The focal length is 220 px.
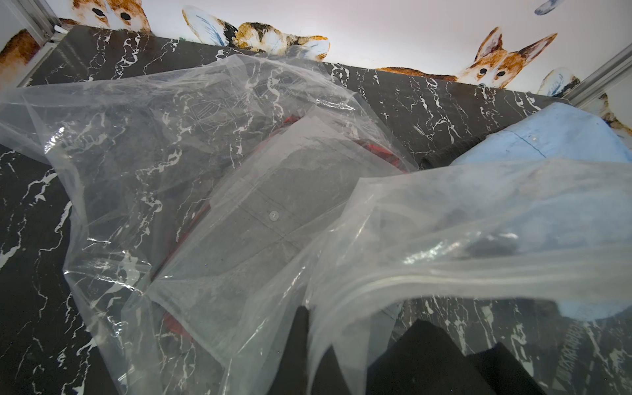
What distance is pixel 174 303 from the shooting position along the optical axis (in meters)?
0.24

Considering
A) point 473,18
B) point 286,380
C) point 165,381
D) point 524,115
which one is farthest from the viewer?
point 524,115

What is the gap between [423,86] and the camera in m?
0.48

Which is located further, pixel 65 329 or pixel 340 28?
pixel 340 28

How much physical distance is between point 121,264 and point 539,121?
0.59 metres

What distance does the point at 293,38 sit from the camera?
18.07 inches

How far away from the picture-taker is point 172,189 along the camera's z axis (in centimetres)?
29.5

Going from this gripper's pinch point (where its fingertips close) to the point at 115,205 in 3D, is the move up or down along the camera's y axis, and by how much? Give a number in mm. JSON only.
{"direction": "up", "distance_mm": 36}

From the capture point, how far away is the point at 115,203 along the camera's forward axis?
277mm

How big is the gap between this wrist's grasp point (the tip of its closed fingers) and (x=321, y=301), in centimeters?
0.8

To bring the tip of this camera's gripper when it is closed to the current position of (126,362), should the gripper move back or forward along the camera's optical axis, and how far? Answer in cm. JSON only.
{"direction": "forward", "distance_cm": 11.8}

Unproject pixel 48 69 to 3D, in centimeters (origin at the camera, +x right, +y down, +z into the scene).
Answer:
(-42.5, -18.9, 36.0)

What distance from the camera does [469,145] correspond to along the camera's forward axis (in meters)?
0.38

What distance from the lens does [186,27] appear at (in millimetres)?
444

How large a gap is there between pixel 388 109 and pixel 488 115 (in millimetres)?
230

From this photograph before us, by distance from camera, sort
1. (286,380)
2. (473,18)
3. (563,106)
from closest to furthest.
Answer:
(286,380), (563,106), (473,18)

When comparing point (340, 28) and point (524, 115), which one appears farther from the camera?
point (524, 115)

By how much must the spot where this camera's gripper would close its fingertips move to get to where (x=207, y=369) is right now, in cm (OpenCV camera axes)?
(-10.0, 11.3, 12.4)

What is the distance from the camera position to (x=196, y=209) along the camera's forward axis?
288 mm

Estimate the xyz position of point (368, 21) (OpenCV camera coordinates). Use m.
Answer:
(0.116, -0.314, 0.433)

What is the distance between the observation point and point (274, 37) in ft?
1.50

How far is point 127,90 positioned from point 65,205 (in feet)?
0.64

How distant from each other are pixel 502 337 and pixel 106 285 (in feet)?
1.52

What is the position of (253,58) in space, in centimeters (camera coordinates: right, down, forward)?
(-10.9, -24.8, 43.8)

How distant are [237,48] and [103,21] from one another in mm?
261

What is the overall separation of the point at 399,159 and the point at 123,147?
0.42 m

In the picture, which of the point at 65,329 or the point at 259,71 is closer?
the point at 65,329
